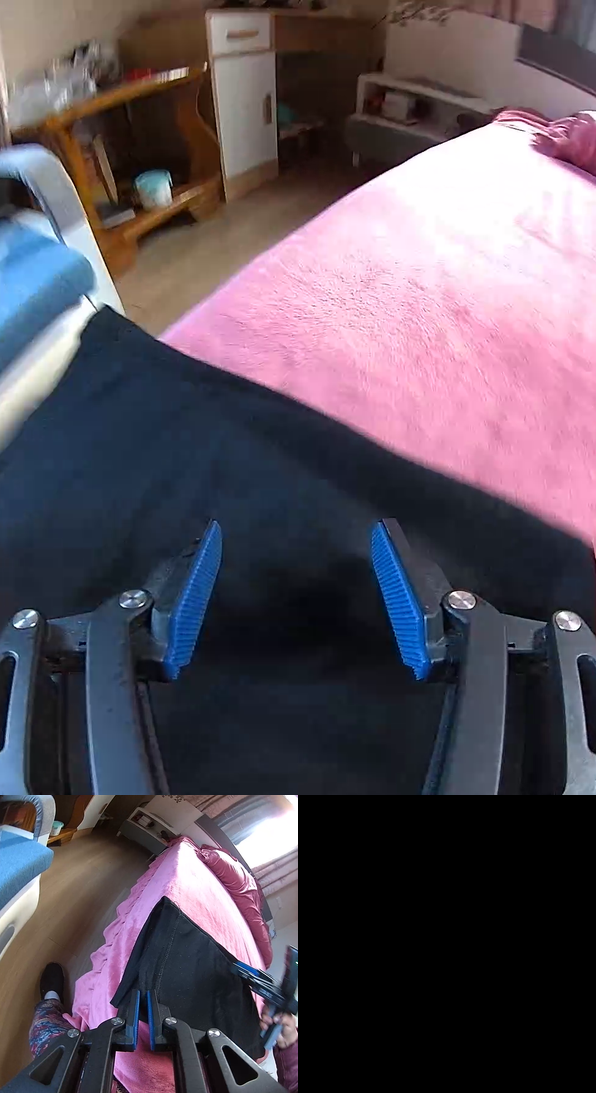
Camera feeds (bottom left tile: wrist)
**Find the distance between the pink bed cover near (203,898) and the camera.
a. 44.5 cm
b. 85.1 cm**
a.

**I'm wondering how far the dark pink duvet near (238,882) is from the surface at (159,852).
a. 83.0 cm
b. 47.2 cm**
a.

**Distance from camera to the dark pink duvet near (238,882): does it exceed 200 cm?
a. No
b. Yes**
a.

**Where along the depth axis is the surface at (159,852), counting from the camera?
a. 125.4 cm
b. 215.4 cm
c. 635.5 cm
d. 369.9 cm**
a.

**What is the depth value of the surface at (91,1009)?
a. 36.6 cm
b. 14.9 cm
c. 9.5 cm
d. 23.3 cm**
d.

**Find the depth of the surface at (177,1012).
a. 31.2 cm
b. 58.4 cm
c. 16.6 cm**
c.

